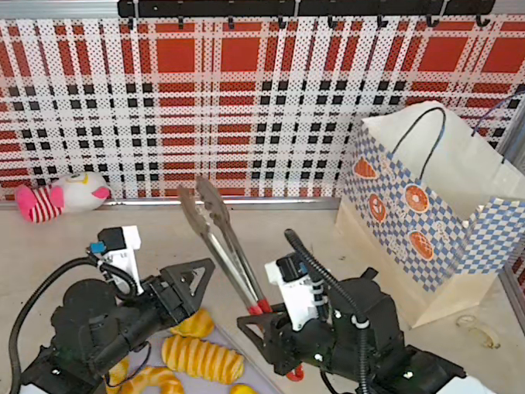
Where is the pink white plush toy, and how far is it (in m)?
(73, 192), 1.160 m
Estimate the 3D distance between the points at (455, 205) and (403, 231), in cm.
12.0
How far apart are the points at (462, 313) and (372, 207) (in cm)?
26.1
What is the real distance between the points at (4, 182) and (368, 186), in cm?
75.8
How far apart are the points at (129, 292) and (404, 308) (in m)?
0.539
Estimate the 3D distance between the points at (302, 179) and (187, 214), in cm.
56.9
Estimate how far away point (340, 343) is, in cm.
63.4
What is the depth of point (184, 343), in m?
0.972
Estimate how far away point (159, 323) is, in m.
0.703
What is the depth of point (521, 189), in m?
0.907
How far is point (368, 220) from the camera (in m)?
1.050
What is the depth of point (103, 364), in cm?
65.6
